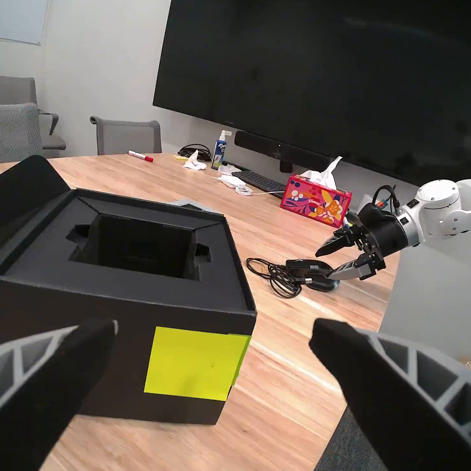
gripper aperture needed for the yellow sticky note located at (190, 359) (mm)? 79 mm
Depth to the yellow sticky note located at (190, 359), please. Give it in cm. 26.1 cm
